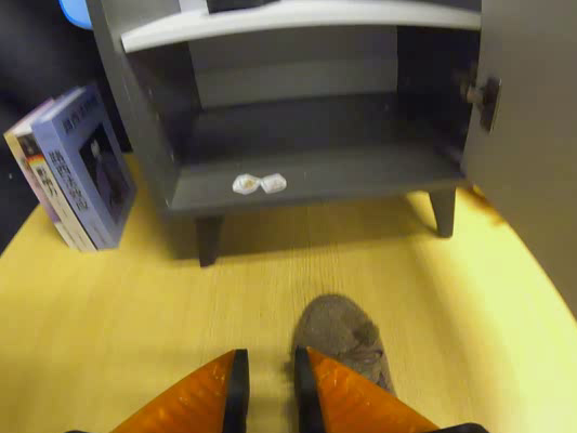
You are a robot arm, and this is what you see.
real distance the open shoe cabinet at <313, 176> to the counter at <87, 339> ... 356 mm.
the spot at <423, 79> vs the counter at <87, 339> depth delta ... 81 mm.
the open shoe cabinet at <313, 176> depth estimate ... 398 mm.
the spot at <62, 211> depth from viewpoint ... 422 mm.
the spot at <416, 197> camera depth ... 538 mm.
the spot at <262, 23> depth (from camera) ... 239 mm.
the spot at <116, 183> z-depth ... 507 mm.
the spot at <527, 309> depth from viewpoint ... 356 mm.
